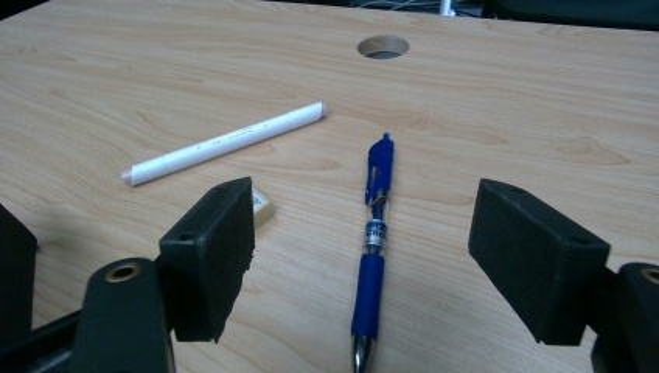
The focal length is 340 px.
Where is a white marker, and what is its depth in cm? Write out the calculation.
Position in the image: (246, 135)
Opposite edges: (124, 179), (326, 107)
Apparent size = sqrt((326 - 124)^2 + (179 - 107)^2) = 214 px
Actual size: about 14.4 cm
Distance from the camera = focal length * actual size / apparent size = 340 * 14.4 / 214 = 22.9 cm
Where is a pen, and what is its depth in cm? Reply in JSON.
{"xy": [381, 153], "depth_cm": 21.1}
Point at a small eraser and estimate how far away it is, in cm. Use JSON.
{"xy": [264, 207], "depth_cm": 18.9}
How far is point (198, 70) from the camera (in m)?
0.33
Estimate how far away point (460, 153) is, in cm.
21.8
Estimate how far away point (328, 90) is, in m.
0.28
